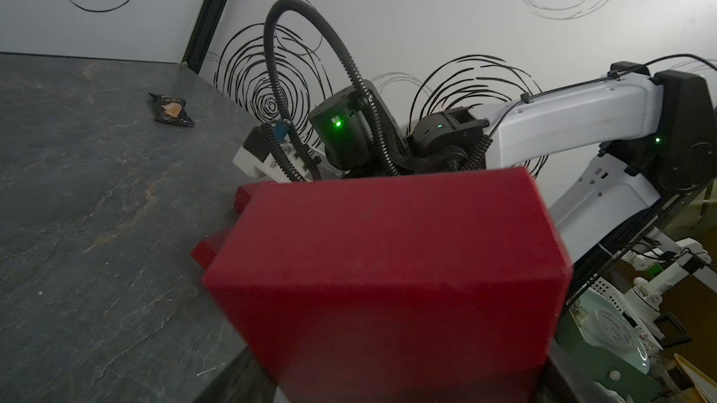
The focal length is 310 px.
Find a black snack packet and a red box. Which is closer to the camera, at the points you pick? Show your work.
Black snack packet: pixel (169, 105), depth ≈ 51.4 cm
Red box: pixel (388, 288), depth ≈ 6.3 cm
Comparison: 6.3 < 51.4
Closer: red box
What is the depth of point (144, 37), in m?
0.617
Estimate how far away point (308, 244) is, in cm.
7.1
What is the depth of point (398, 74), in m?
0.686
